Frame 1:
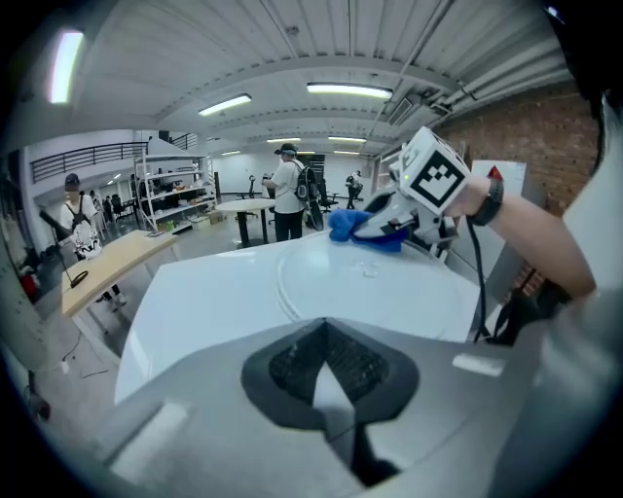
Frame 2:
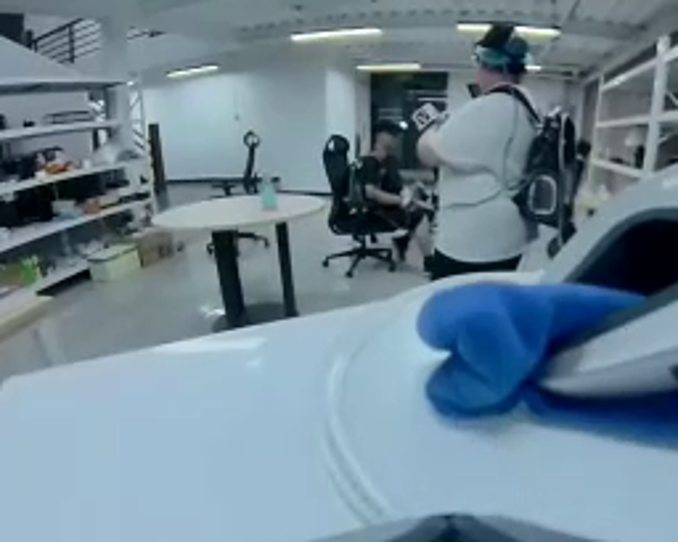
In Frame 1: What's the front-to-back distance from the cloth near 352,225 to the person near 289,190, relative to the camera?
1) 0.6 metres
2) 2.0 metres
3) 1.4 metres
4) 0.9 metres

3

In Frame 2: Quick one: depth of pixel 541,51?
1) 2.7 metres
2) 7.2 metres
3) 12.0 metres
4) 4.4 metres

4

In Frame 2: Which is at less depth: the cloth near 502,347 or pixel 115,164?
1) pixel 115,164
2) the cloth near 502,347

2

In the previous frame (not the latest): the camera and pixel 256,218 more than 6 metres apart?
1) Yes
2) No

2

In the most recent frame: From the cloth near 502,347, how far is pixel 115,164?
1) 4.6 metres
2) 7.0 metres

1

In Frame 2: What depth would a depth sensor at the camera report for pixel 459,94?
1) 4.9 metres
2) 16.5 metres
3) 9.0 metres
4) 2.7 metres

1

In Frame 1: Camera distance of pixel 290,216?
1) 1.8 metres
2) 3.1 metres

1

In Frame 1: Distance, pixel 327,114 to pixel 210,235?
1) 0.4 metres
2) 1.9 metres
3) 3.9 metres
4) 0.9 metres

3

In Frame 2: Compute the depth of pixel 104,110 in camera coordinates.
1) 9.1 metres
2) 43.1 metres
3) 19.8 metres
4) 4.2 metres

4

